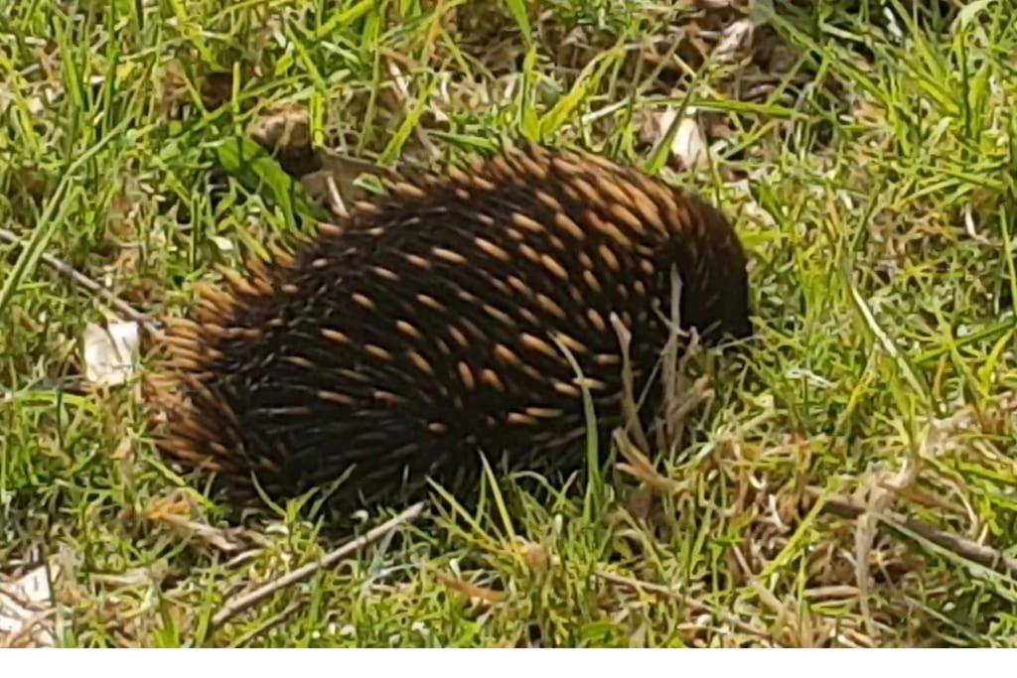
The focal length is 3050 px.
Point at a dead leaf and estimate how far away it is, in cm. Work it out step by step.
Pixel: (111, 351)
Opposite edges: (99, 384), (121, 322)
Span in pixels = √((121 - 99)² + (384 - 322)²) = 66 px
Actual span ≈ 3.8 cm
Depth = focal length × actual span / span in pixels = 3050 × 3.8 / 66 = 175.6 cm
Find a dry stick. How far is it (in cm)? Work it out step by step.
Pixel: (312, 567)
Opposite edges: (211, 624), (424, 504)
Span in pixels = √((424 - 211)² + (624 - 504)²) = 244 px
Actual span ≈ 13.2 cm
Depth = focal length × actual span / span in pixels = 3050 × 13.2 / 244 = 165.0 cm
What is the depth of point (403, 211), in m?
1.711
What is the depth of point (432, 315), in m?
1.681
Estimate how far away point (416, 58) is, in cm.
188.9
